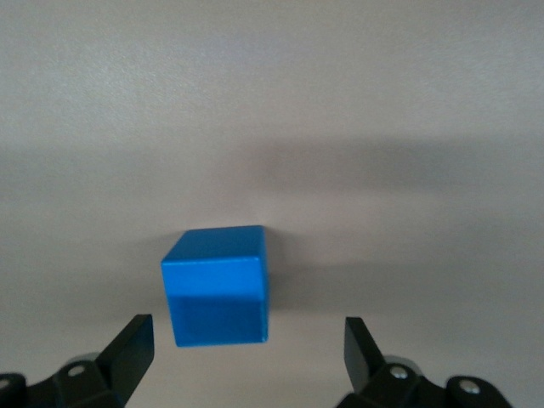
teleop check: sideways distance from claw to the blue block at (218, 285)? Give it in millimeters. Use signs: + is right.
-16
